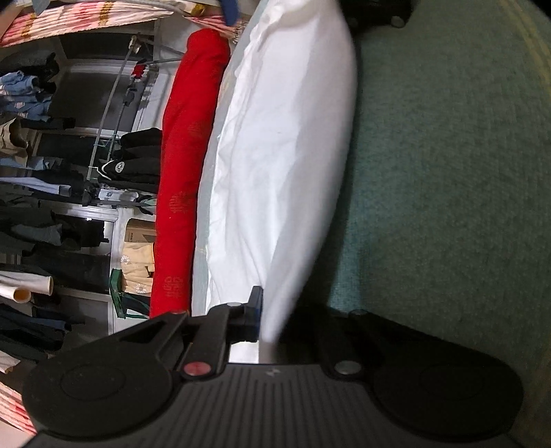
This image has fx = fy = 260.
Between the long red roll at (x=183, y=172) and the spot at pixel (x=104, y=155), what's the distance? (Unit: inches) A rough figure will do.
about 72 in

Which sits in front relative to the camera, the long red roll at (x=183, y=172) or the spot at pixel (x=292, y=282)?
the spot at pixel (x=292, y=282)

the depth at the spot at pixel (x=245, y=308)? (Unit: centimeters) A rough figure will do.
about 11 cm

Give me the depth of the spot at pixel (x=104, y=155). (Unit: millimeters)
about 1805 mm

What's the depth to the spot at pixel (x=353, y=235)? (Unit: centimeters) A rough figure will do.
about 10 cm

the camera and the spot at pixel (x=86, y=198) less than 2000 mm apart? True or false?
true

